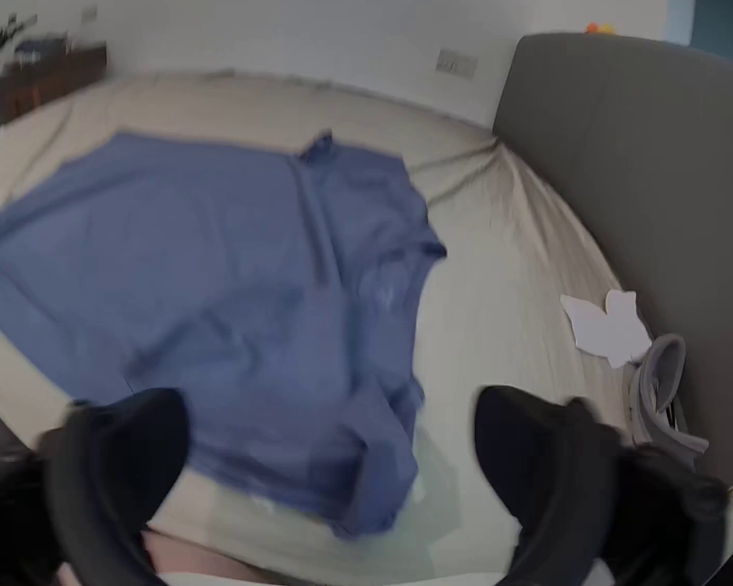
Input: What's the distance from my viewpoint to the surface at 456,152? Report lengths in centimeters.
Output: Around 59.8 cm
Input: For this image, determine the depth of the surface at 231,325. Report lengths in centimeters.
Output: Around 22.5 cm
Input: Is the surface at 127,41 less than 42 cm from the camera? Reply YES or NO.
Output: NO
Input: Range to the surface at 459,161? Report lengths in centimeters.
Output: Around 56.2 cm
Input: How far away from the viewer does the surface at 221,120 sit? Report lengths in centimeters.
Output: Around 47.5 cm
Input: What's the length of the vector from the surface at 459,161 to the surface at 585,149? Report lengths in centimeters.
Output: Around 41.4 cm
